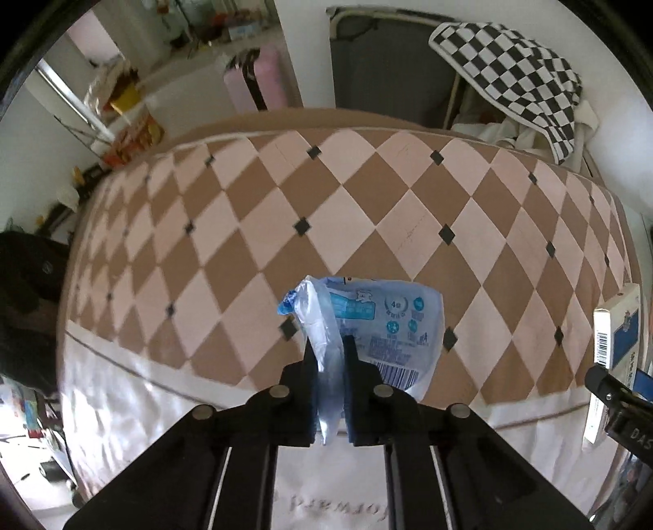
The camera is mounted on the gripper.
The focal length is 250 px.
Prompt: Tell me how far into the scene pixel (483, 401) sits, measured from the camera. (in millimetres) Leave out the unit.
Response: 179

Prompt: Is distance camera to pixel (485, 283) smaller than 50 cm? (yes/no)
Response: yes

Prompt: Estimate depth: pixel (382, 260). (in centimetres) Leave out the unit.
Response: 22.8

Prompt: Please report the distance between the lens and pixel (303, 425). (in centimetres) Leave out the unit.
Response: 6.0

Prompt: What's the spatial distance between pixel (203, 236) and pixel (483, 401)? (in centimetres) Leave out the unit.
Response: 34.3

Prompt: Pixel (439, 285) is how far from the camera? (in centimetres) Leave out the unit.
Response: 21.4

